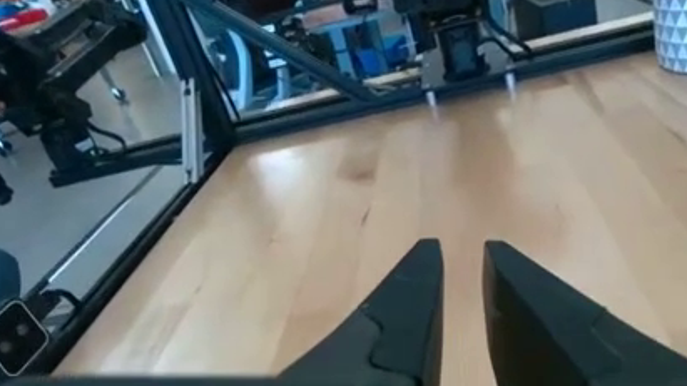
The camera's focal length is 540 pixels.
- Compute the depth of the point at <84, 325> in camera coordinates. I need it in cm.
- Approx. 48.8 cm
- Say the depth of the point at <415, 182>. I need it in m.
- Approx. 0.527 m
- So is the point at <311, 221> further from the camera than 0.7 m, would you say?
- No
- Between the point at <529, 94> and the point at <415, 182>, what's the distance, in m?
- Approx. 0.229 m
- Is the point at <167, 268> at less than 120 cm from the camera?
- Yes
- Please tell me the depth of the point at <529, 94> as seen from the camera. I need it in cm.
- Approx. 64.7 cm
